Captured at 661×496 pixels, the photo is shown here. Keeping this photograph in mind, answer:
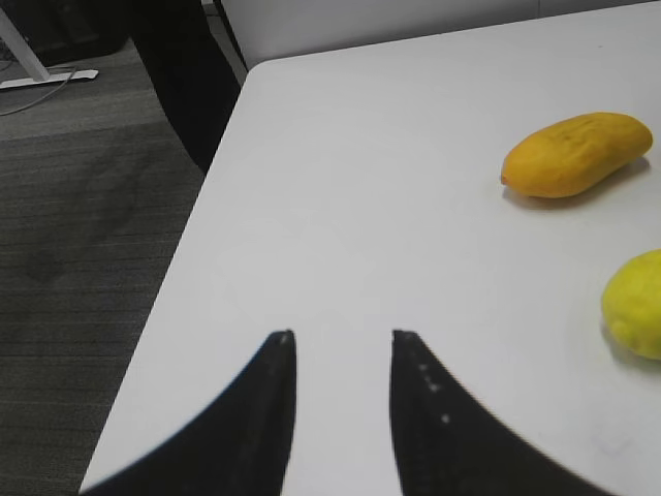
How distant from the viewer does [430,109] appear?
493mm

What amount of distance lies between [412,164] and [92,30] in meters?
2.374

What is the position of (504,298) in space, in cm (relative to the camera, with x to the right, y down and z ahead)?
(12.0, 4.6, 35.1)

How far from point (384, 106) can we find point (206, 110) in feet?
2.276

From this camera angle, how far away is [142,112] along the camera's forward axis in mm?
1988

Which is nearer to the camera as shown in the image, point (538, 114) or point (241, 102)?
point (538, 114)

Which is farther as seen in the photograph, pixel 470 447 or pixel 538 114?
pixel 538 114

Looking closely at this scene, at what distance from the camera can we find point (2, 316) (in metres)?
1.472

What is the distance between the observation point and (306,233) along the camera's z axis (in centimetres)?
42.4

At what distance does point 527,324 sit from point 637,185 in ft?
0.496

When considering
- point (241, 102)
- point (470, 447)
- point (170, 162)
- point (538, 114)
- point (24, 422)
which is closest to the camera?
point (470, 447)

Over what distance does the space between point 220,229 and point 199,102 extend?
2.383ft

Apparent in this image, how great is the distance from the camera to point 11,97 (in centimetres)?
226.0

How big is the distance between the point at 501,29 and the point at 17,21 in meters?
2.433

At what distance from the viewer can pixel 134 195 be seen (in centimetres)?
168.1

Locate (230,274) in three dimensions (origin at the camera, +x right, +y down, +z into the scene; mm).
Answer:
(-81, 35, 410)

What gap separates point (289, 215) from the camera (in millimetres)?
441

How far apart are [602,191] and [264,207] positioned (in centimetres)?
27.4

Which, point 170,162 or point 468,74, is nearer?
point 468,74

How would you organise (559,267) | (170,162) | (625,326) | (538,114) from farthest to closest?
(170,162) → (538,114) → (559,267) → (625,326)

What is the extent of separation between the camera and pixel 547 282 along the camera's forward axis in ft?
1.159

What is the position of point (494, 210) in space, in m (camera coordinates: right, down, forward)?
(0.129, -0.016, 0.400)

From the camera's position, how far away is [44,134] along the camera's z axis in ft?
6.619
